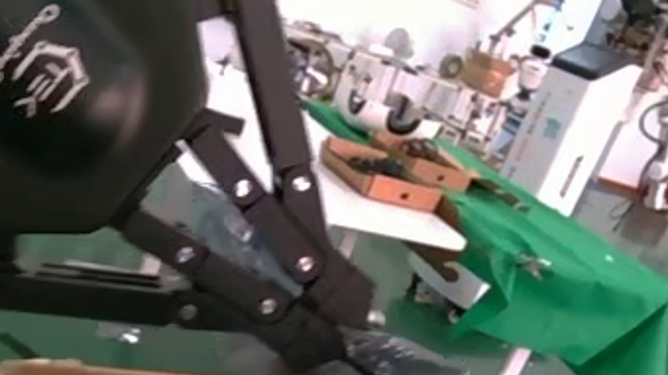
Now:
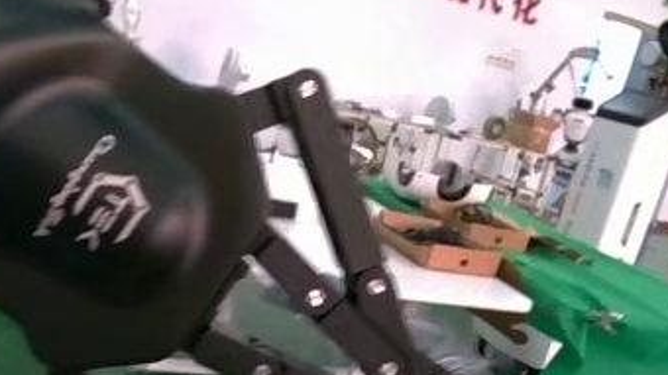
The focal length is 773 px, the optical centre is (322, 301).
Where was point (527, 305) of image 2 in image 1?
[461, 243]
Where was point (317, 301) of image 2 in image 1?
[243, 191]
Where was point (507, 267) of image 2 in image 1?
[446, 205]
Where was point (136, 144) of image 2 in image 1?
[79, 17]
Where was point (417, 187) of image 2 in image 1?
[366, 117]
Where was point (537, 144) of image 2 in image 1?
[491, 88]
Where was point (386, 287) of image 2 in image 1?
[310, 185]
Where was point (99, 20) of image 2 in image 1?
out of view
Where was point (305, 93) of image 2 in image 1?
out of view
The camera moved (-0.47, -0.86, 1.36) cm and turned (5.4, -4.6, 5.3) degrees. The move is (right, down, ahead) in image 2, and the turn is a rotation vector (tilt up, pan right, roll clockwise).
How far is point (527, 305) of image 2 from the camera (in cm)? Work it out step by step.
Match in image 1: (461, 243)
Lens distortion: small
Without the rotation = (461, 243) rotated by (-5.4, 4.6, -5.3) degrees = (523, 300)
Disparity in y = 300 - 305 = -5 px, too small to triangulate
Depth by eye ≈ 156.0 cm
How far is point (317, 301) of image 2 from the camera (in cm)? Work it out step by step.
Match in image 1: (243, 191)
Lens distortion: small
Without the rotation = (243, 191) rotated by (-5.4, 4.6, -5.3) degrees = (299, 270)
Disparity in y = 270 - 301 = -31 px
Pixels from centre = 270 - 301 = -31 px
Depth = (focal length × move down - pixels from centre × move ahead) / disparity = (773 × (-0.86) - (-31) × 1.36) / (-31) = (-664.78 - (-42.16)) / (-31) = -622.62 / (-31) = 20.1 cm
